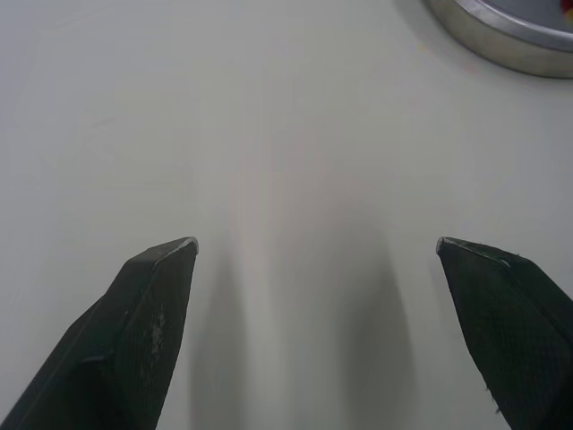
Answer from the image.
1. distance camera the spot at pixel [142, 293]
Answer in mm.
65 millimetres
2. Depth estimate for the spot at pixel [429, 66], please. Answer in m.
0.155 metres
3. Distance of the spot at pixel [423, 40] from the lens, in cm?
16.1 centimetres
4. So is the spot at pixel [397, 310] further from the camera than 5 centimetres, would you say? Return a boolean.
true
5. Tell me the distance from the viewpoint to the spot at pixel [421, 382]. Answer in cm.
10.4 centimetres
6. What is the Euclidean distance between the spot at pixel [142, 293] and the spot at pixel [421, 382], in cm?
8.5 centimetres
